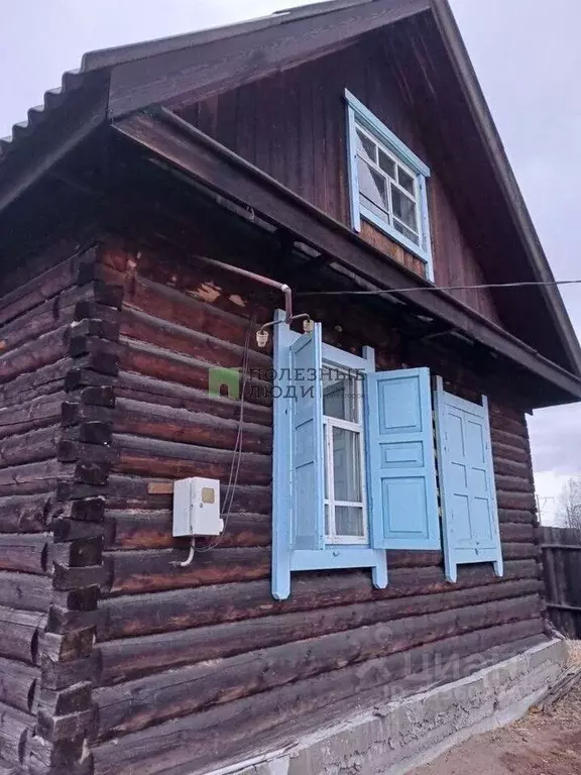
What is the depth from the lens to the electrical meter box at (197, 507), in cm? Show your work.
Edge pixels: (196, 477), (196, 537)
Physical size across the line of sight ~ 34.0 cm
Size in pixels = 537 - 477 = 60 px
Focal length ~ 570 px
Depth = focal length * physical size / size in pixels = 570 * 34.0 / 60 = 323.0 cm
